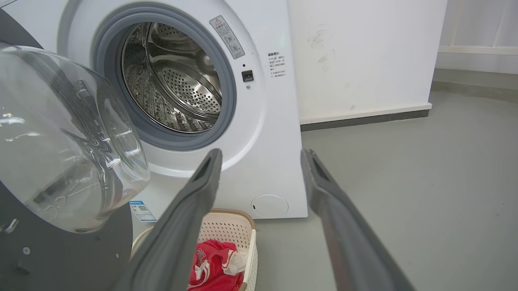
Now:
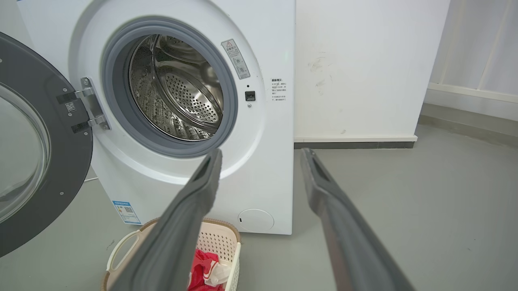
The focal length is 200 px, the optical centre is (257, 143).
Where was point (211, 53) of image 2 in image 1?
[201, 35]
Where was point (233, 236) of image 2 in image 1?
[248, 224]
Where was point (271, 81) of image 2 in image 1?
[267, 55]
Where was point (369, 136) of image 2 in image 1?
[380, 109]
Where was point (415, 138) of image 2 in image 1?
[429, 105]
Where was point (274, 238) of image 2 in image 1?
[291, 222]
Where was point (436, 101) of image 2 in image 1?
[449, 64]
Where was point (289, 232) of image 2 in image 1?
[305, 214]
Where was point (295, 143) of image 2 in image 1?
[302, 125]
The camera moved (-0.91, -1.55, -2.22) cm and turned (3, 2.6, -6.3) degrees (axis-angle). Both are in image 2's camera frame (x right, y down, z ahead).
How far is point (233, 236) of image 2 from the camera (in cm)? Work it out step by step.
Match in image 1: (248, 224)
Lens distortion: small
Without the rotation = (248, 224) rotated by (-3, -2.6, 6.3) degrees = (229, 235)
Parallax in x = 229 - 233 = -4 px, too small to triangulate
Estimated depth ≈ 54.3 cm
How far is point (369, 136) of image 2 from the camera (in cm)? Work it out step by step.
Match in image 1: (380, 109)
Lens distortion: small
Without the rotation = (380, 109) rotated by (-3, -2.6, 6.3) degrees = (369, 133)
Parallax in y = 133 - 136 = -3 px, too small to triangulate
Estimated depth ≈ 108.4 cm
